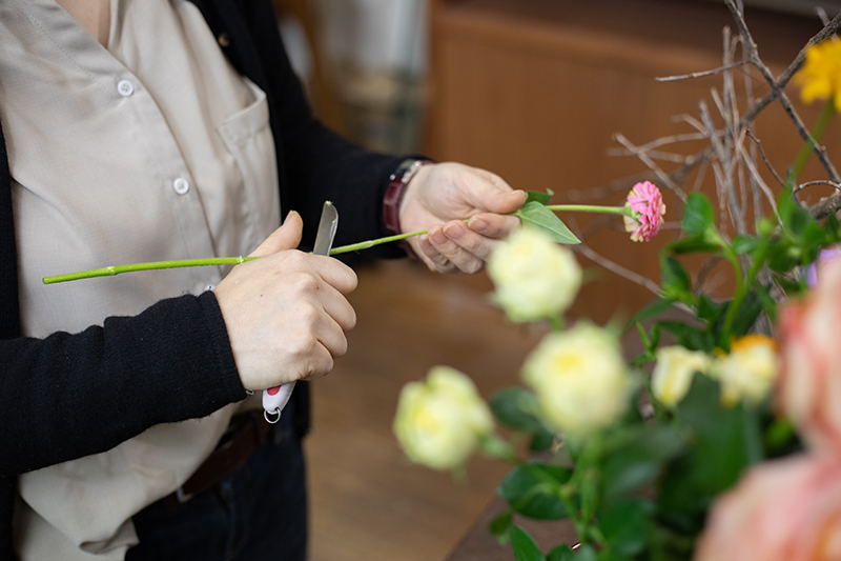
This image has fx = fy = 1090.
the wristwatch at [398, 192] range from camera (cm)	87.1
distance from camera to the green stem at [240, 259] (cm)	74.1
the spot at pixel [184, 49] distance from viewpoint (cm)	80.4
depth excess of the spot at pixel [69, 99] over the spot at pixel [582, 351] (cm)	31.2
camera range to the spot at pixel [713, 429] (cm)	44.8
